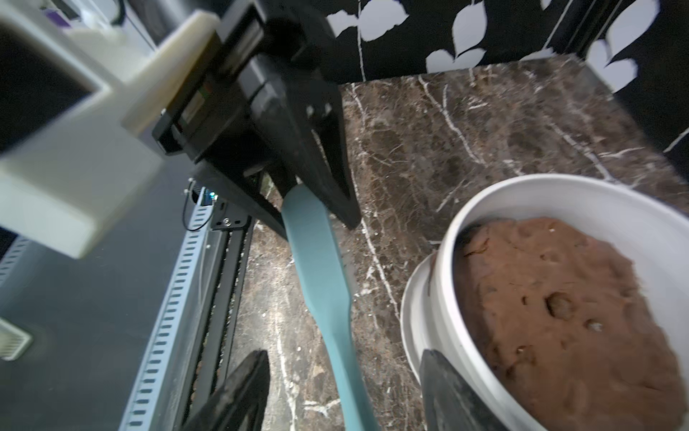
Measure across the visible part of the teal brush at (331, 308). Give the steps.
True size: about 2.2 cm
Opposite edges: (312, 314), (350, 304)
Size in the image = sqrt((350 - 312)^2 + (314 - 304)^2) = 39 px
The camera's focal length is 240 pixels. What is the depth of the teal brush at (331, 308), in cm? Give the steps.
Distance from the camera = focal length * true size / size in the image = 240 * 2.2 / 39 = 13.5 cm
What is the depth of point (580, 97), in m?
0.508
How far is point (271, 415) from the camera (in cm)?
30.3
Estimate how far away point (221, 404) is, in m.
0.066
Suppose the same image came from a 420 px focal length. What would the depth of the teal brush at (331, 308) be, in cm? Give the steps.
Distance from the camera = focal length * true size / size in the image = 420 * 2.2 / 39 = 23.7 cm
